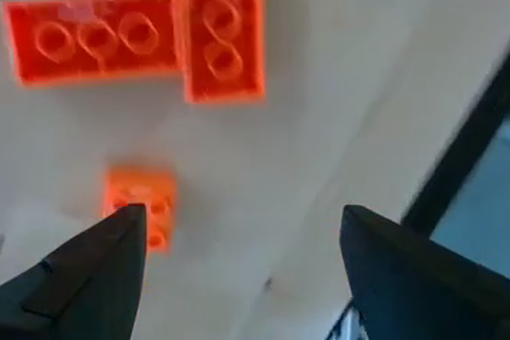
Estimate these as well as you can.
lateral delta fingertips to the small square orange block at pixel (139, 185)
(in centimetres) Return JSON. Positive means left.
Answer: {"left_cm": 4.4}
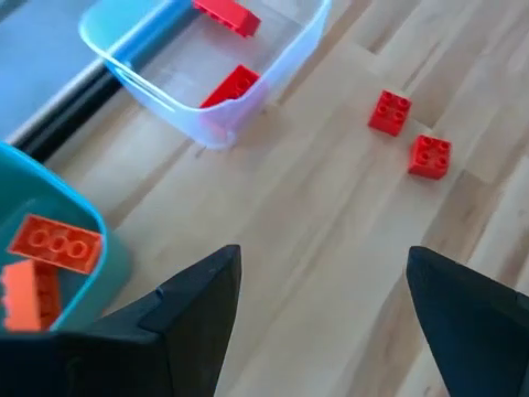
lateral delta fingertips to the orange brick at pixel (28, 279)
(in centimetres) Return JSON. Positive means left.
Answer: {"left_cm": 21.2}
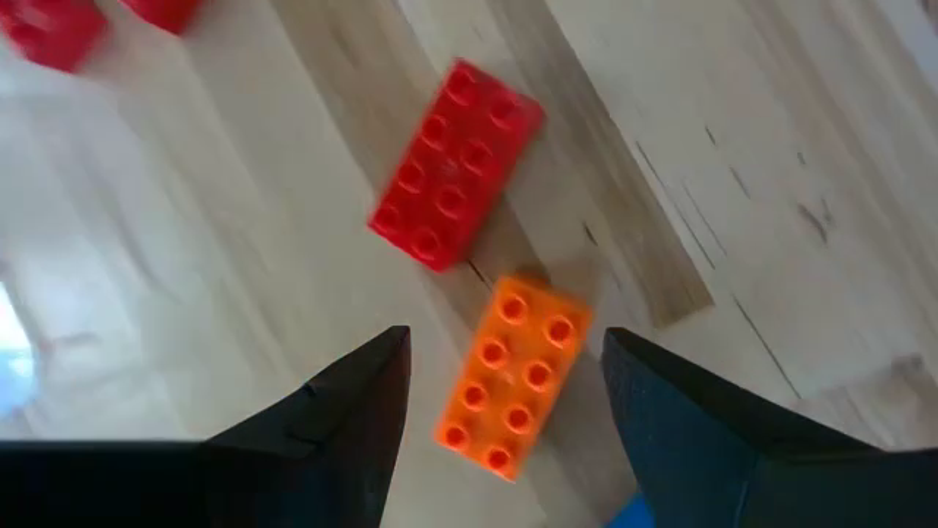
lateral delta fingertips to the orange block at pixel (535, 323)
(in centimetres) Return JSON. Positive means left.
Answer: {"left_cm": -1.0}
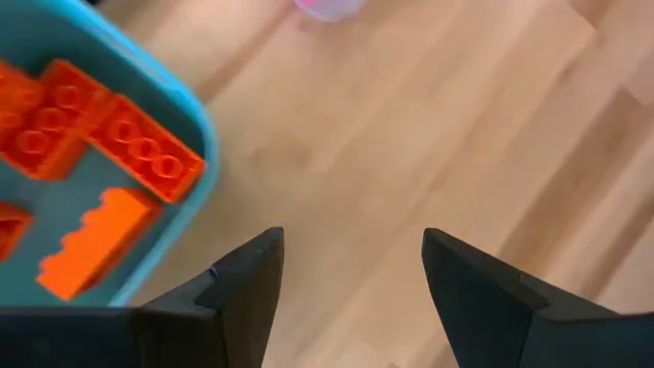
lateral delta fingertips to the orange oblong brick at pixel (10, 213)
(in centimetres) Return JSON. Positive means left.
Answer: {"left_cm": 20.2}
